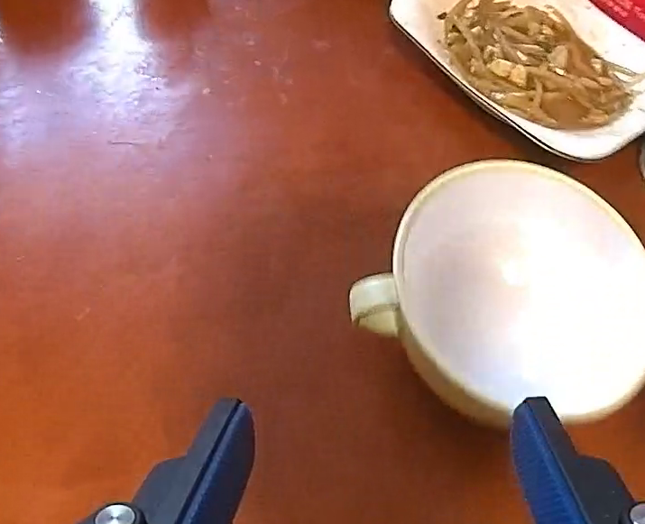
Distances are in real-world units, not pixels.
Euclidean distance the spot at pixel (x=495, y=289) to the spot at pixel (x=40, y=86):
11.4 inches
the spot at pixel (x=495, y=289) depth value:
7.9 inches
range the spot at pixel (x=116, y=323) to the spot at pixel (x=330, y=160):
5.2 inches
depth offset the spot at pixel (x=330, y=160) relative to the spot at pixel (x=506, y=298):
3.2 inches
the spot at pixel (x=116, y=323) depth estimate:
9.1 inches
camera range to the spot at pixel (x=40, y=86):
11.9 inches
